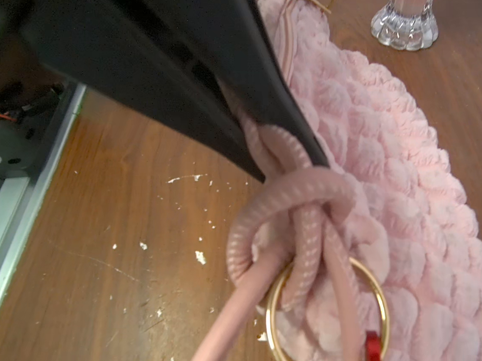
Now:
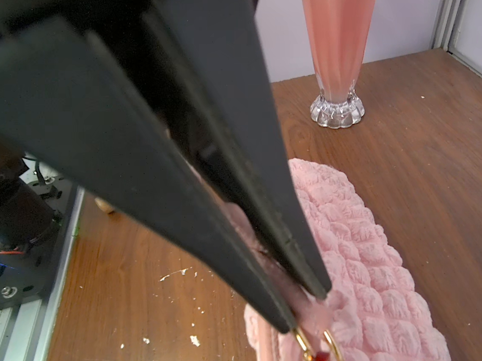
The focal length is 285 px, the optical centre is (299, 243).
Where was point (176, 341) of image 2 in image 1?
[178, 254]
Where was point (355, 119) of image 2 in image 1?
[424, 43]
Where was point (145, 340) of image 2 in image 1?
[142, 245]
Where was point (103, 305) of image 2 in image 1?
[97, 197]
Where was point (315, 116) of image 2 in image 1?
[377, 30]
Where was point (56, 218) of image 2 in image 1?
[56, 89]
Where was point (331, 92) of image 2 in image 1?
[403, 0]
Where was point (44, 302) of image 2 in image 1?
[32, 181]
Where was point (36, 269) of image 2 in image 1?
[26, 142]
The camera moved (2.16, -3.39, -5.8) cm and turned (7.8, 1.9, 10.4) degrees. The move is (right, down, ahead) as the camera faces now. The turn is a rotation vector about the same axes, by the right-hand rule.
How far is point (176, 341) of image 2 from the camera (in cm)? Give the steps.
Same point in image 1: (178, 254)
Lens distortion: small, but non-square pixels can throw off triangulation
Depth ≈ 29.0 cm
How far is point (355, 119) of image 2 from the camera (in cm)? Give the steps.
Same point in image 1: (424, 43)
Lens distortion: small, but non-square pixels can throw off triangulation
Depth ≈ 50.9 cm
